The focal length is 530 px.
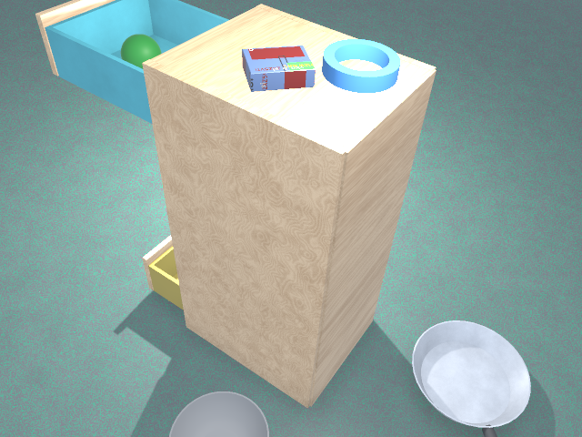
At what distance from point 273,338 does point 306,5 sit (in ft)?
6.109

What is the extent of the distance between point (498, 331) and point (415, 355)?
23.6 centimetres

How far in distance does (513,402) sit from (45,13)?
1.101 m

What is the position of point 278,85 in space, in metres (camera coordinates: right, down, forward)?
(-0.016, -0.174, 0.698)

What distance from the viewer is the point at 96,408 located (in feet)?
3.407

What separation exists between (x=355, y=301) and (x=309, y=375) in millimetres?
156

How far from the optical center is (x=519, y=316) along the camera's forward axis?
122.6 centimetres

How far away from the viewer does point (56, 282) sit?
1.248m

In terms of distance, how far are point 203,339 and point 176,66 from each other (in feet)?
2.057

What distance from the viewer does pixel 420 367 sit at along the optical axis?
1114 mm

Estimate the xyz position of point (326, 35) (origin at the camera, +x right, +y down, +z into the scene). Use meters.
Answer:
(0.056, -0.281, 0.822)

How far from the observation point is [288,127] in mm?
644

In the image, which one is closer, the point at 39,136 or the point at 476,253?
the point at 476,253

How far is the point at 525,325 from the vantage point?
1.208 m

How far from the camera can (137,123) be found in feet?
5.586

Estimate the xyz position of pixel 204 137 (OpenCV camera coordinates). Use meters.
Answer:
(-0.120, -0.113, 0.747)

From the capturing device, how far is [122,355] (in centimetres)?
112.0

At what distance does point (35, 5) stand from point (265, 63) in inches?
78.30

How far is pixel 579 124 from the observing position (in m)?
1.818
